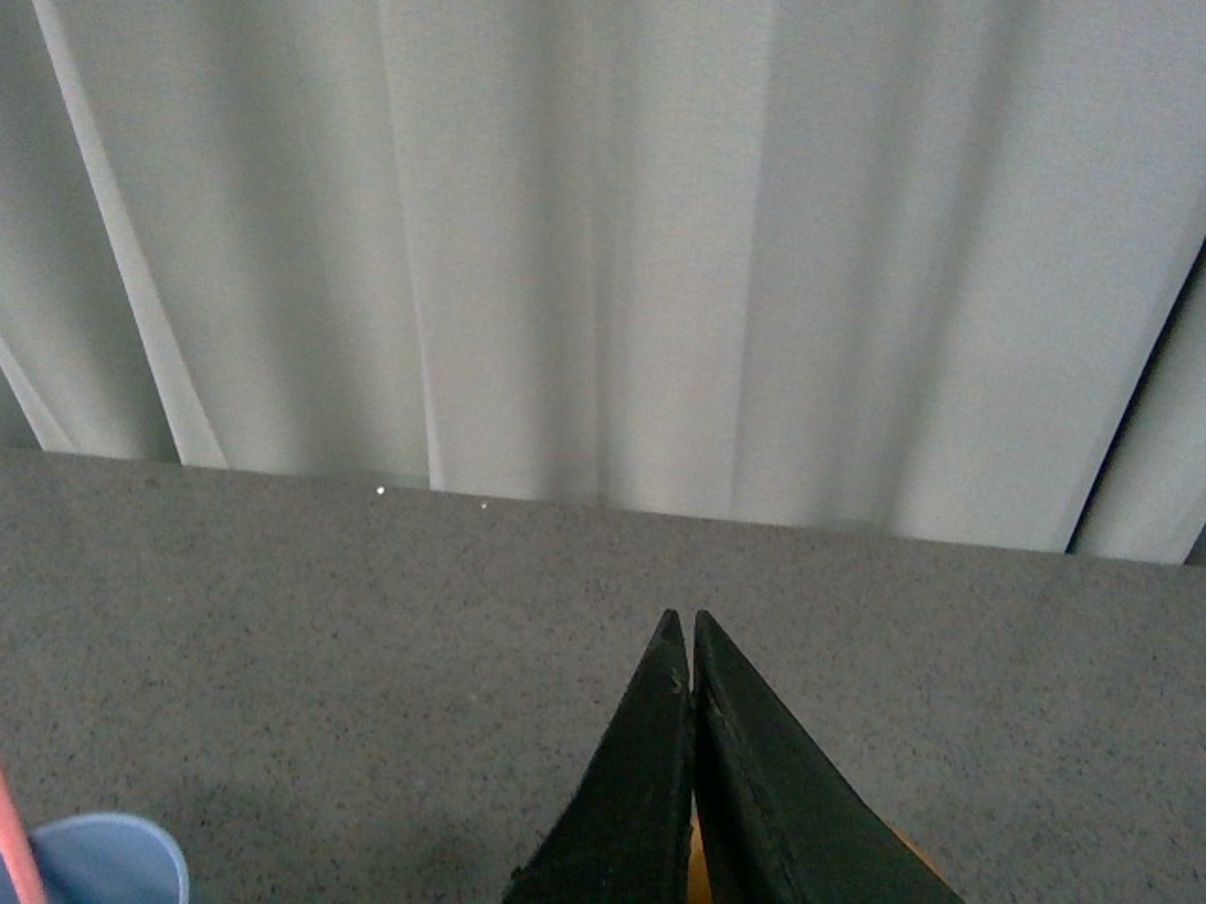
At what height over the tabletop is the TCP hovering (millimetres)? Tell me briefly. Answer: The drop is 246 mm.
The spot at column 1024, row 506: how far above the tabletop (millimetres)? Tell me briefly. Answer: It's 31 mm up.
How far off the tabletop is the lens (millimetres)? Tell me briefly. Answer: It's 319 mm up.
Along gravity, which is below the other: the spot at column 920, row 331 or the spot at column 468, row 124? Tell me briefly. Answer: The spot at column 920, row 331 is lower.
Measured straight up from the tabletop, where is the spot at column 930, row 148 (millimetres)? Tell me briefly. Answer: It's 245 mm up.
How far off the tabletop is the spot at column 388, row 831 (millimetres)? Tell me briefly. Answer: Its height is 0 mm.
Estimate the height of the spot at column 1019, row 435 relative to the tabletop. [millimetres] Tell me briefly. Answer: It's 83 mm up.
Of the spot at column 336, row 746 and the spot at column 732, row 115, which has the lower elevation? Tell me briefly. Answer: It's the spot at column 336, row 746.
